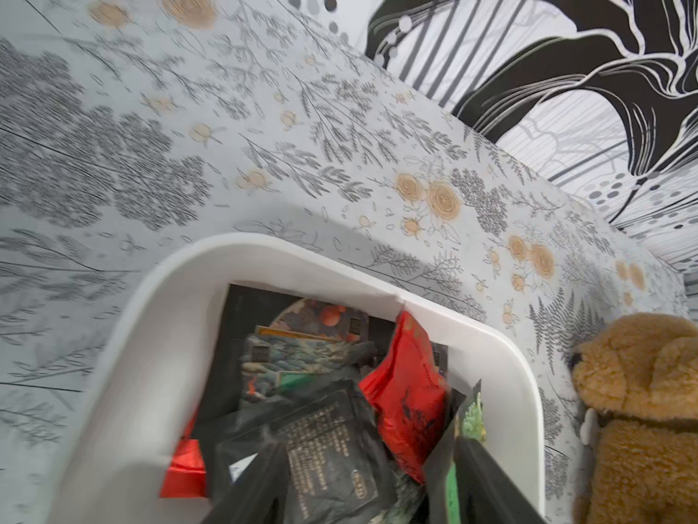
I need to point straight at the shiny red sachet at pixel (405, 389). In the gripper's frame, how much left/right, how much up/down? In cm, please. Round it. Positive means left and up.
(-2, -3)

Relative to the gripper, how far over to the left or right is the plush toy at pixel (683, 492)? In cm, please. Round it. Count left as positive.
-25

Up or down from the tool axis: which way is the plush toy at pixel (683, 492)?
down

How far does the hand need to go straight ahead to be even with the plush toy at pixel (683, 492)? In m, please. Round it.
0.08

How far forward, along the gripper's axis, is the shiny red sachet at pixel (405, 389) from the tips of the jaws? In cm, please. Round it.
6

